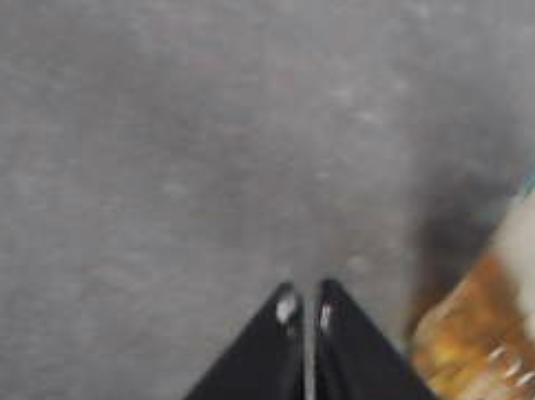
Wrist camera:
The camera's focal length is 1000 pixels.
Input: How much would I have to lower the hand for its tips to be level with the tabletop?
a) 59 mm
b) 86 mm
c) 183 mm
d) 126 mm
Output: d
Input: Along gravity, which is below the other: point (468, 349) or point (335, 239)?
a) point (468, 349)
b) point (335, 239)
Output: b
